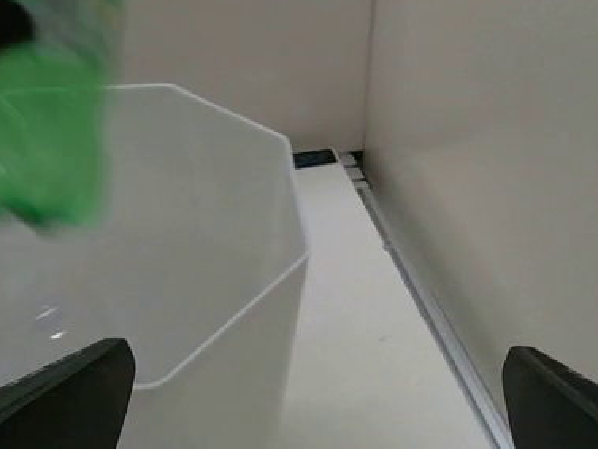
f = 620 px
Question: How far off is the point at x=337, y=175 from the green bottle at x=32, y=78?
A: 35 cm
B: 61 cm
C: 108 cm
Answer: B

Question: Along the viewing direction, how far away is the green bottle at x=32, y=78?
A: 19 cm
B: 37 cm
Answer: A

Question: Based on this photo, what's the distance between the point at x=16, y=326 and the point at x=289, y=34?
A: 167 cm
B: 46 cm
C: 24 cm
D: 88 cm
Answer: B

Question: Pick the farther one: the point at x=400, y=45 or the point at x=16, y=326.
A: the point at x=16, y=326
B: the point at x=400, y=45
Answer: B

